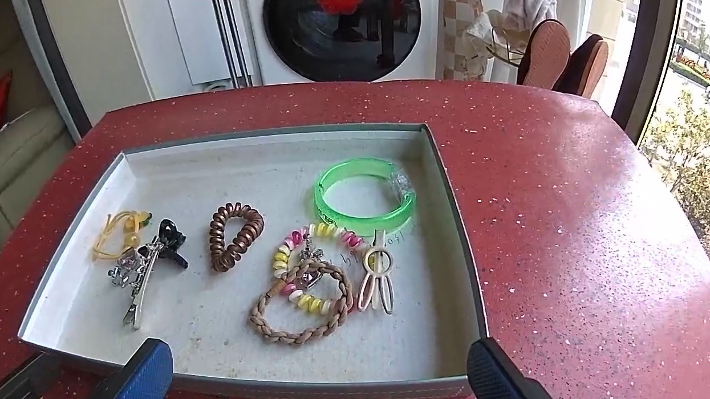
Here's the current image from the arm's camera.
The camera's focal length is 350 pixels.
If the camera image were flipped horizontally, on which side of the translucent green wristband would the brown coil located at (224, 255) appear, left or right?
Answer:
right
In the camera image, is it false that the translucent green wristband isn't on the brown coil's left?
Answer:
no
